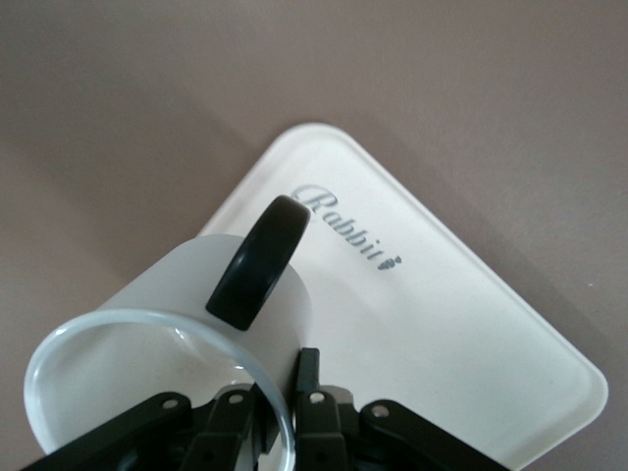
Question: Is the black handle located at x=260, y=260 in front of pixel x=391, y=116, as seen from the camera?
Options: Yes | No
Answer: Yes

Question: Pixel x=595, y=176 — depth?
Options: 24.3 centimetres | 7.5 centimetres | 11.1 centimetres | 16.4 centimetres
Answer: 24.3 centimetres

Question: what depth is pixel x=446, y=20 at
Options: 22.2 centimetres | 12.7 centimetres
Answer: 22.2 centimetres

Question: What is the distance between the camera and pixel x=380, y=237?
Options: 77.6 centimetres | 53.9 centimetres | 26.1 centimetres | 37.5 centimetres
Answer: 26.1 centimetres

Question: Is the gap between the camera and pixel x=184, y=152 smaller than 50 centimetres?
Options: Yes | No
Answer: Yes

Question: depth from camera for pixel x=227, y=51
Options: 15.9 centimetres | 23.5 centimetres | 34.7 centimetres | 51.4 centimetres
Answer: 23.5 centimetres

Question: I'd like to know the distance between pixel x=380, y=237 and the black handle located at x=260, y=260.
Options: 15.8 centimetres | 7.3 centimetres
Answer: 15.8 centimetres

